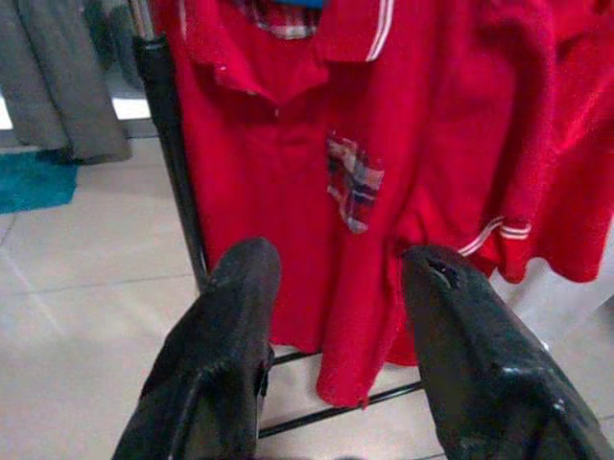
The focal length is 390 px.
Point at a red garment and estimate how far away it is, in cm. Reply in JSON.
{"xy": [389, 131], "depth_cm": 30.2}
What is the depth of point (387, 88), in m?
0.281
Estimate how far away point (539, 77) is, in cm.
24.3
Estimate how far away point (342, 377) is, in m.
0.596
